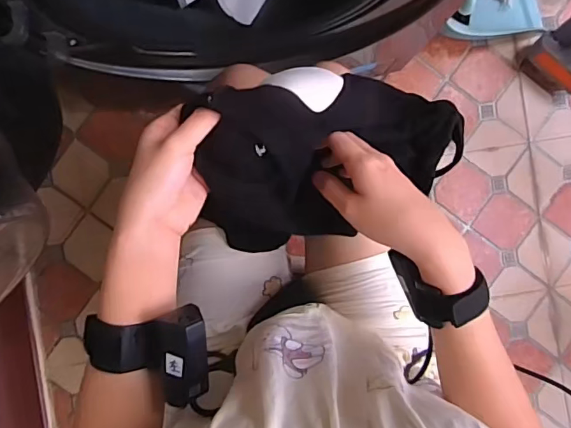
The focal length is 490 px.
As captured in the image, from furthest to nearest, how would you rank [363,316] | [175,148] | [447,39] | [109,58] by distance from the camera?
[447,39], [109,58], [363,316], [175,148]

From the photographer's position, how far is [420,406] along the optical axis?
0.30 metres

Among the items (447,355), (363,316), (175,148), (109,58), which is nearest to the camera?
(175,148)

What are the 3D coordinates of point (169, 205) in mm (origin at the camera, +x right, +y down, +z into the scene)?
(-82, -6, 345)

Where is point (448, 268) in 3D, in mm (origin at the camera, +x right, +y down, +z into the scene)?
(124, 41, 369)

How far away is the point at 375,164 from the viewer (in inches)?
15.19

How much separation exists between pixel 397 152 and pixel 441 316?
17.3 centimetres

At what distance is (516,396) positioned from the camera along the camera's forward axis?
0.40 m

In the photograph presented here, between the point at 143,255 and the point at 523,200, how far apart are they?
2.845 ft

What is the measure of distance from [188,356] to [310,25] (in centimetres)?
47.0

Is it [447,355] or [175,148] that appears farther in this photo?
[447,355]

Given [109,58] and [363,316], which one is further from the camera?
[109,58]

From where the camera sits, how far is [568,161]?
984 millimetres

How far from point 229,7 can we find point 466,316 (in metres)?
0.48

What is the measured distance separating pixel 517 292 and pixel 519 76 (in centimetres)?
43.3

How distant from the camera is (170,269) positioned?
1.194ft

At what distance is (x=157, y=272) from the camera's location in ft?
1.15

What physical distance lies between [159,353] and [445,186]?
760 mm

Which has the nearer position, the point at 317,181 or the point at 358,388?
the point at 358,388

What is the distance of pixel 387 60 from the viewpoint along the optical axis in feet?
2.98

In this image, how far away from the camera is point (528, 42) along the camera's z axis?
958 mm

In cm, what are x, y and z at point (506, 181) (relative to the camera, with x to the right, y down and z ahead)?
(44.5, -6.6, 98.0)

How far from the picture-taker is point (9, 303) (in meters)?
1.00
